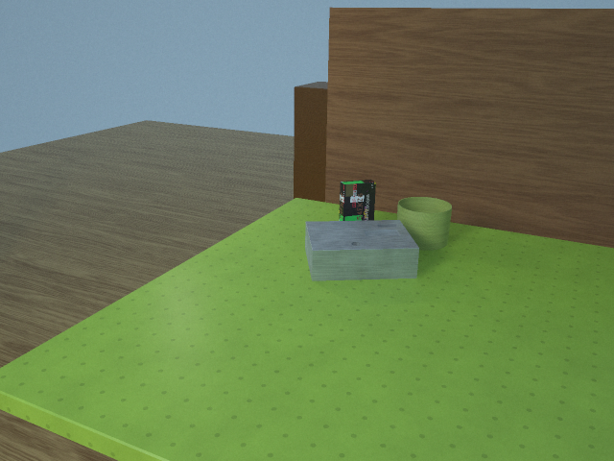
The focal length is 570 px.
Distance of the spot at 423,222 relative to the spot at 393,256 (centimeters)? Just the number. 15.2
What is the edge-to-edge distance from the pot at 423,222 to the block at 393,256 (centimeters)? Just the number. 1.2
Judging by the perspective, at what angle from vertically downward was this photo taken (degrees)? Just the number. 69
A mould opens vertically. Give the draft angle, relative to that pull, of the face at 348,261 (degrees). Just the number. 0
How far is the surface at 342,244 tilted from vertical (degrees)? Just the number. 90
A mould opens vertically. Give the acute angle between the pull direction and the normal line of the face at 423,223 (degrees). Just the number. 89
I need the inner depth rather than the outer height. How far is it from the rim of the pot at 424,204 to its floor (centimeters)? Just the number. 7.0
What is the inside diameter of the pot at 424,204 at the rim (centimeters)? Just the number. 10.2
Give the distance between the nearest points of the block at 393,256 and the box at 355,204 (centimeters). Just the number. 4.4
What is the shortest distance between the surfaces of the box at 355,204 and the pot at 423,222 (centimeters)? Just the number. 4.6
